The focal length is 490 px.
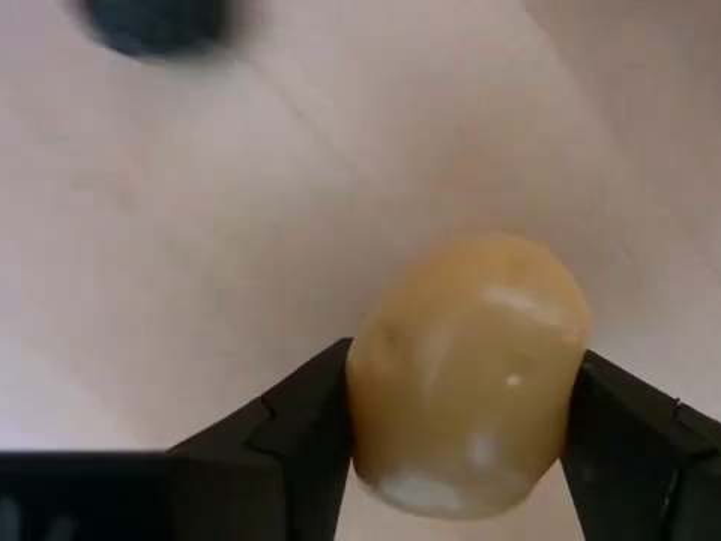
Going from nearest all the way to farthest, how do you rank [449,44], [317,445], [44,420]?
[317,445], [449,44], [44,420]

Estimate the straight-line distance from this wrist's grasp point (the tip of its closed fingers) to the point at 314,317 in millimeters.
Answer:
36

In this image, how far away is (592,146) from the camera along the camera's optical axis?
10.1cm

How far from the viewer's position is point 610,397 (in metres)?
0.073

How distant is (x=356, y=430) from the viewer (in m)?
0.086

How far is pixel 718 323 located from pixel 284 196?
0.350 ft

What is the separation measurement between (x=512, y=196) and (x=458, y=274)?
38 mm

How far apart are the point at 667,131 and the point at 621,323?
4.5cm

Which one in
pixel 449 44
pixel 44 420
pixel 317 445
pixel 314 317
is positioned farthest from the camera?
pixel 44 420

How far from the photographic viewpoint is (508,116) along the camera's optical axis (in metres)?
0.102

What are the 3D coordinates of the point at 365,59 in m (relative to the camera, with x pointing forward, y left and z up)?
(0.103, -0.001, 0.044)

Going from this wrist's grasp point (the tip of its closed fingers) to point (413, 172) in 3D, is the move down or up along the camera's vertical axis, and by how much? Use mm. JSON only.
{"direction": "up", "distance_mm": 42}

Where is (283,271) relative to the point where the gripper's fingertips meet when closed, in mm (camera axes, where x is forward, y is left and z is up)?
(11, 40, 20)

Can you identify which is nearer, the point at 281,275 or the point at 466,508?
the point at 466,508

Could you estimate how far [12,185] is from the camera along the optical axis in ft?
0.404

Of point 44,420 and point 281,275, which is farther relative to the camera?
point 44,420

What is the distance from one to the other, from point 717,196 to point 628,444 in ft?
0.216

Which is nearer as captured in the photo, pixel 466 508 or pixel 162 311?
pixel 466 508

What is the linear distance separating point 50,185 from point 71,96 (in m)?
0.022

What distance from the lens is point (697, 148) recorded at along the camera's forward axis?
98 millimetres

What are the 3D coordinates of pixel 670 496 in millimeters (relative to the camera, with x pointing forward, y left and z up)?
(58, -40, -29)

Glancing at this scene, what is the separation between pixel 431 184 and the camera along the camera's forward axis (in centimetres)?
10.8

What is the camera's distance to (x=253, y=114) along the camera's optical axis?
11.0 cm

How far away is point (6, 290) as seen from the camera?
132 mm

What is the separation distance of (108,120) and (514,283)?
9.7 centimetres

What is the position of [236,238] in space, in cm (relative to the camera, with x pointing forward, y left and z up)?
(11.9, 2.9, 0.8)

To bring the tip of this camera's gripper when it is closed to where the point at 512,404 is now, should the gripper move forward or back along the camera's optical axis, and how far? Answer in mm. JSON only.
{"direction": "back", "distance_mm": 31}
